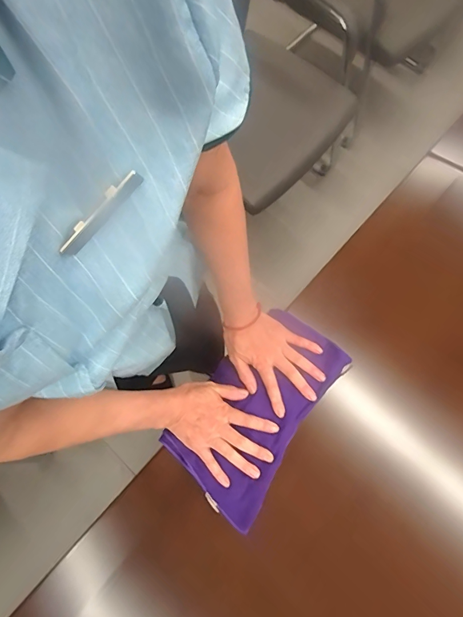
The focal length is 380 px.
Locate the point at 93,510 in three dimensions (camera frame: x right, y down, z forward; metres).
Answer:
(-0.455, 0.666, 1.246)

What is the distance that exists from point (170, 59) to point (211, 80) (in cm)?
2.5

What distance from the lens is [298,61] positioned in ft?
3.715

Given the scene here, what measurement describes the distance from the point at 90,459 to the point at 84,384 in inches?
44.22

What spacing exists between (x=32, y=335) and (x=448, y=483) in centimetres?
258.5

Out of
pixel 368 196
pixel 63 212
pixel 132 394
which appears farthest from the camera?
pixel 368 196

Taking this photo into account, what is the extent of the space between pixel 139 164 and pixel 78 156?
4.2 centimetres

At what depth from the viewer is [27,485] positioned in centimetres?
127.7

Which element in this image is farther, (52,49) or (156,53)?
(156,53)

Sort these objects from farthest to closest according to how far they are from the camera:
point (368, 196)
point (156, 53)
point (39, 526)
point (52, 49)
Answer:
point (368, 196)
point (39, 526)
point (156, 53)
point (52, 49)

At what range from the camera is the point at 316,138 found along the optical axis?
45.42 inches

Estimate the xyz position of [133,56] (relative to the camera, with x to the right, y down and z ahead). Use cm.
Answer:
(-5.1, -13.1, 19.6)

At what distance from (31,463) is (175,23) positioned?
1482 millimetres

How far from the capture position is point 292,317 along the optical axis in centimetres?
63.9

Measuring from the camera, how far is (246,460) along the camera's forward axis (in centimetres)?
56.4

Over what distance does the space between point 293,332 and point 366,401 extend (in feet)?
6.713

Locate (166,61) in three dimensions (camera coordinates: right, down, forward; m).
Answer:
(-0.034, -0.130, 0.200)

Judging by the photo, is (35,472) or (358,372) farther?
(358,372)

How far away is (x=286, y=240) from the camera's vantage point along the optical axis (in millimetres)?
1548

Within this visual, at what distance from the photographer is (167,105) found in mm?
221

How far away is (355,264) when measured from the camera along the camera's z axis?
178.5 cm

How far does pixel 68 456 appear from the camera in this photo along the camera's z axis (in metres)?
1.319

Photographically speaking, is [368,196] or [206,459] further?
[368,196]
